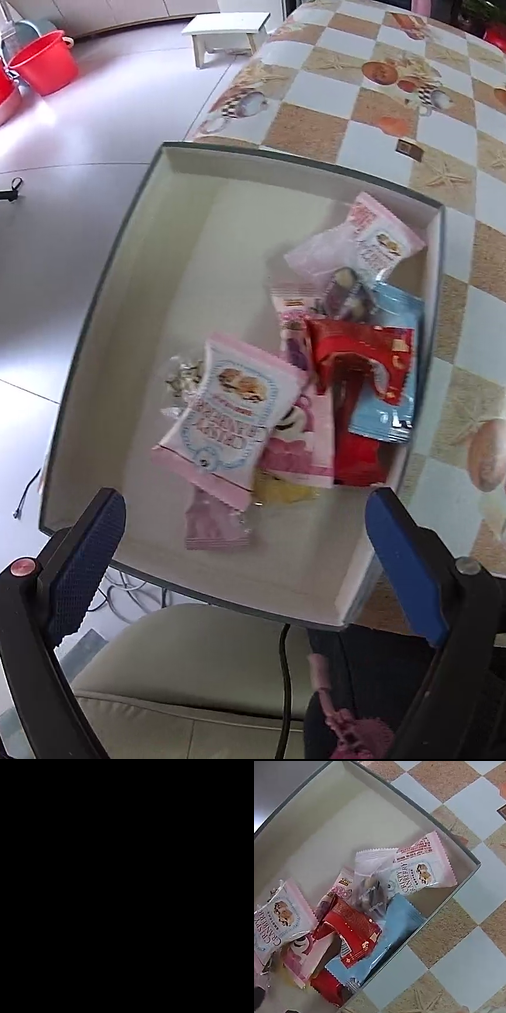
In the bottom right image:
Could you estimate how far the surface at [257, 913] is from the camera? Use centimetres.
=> 25.2
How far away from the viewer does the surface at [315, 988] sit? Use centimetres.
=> 23.0
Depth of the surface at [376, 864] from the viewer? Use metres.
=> 0.246
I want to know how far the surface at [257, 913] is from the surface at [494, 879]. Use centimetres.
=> 23.2
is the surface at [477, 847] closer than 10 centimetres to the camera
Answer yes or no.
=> No.
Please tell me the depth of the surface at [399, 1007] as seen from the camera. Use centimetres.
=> 21.7
